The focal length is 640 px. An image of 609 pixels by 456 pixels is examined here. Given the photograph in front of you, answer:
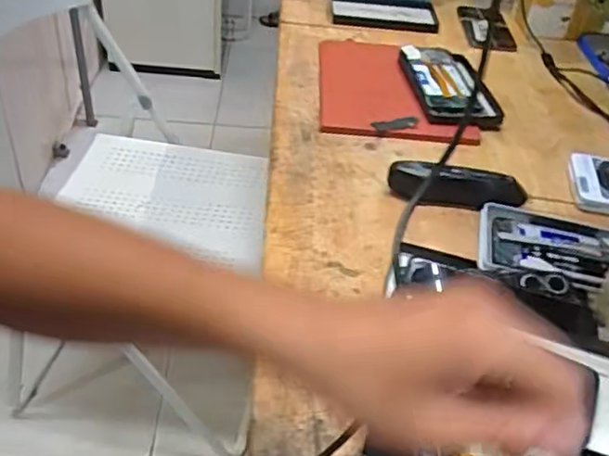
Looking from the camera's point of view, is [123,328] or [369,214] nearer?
[123,328]

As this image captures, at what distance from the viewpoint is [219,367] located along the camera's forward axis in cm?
125.0

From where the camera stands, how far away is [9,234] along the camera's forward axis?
358 mm

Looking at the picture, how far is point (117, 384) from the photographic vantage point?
1215mm

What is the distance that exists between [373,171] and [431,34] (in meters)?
0.383

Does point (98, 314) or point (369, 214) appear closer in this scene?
point (98, 314)

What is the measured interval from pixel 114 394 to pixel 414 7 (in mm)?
882

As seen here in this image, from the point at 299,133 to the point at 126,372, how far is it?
698 mm

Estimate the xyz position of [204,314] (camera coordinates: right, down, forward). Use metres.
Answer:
(-0.051, 0.044, 0.323)

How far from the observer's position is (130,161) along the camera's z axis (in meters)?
1.153

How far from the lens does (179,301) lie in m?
0.330

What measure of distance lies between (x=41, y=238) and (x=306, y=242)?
0.293 meters

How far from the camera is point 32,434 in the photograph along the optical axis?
115.0 centimetres

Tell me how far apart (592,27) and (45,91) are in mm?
1414

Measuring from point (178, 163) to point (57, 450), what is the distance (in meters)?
0.555

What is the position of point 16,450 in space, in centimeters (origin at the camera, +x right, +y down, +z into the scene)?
(-50.6, 39.2, 112.0)

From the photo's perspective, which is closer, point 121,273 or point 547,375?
point 547,375

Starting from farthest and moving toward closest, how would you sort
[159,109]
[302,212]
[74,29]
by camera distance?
[159,109] > [74,29] > [302,212]

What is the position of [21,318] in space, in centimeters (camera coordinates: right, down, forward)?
(-16.7, 5.3, 37.7)

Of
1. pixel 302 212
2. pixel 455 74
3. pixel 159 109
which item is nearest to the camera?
pixel 302 212

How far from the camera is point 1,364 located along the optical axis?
4.026 feet

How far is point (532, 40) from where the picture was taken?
1.000m

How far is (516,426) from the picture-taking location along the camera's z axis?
0.275 m
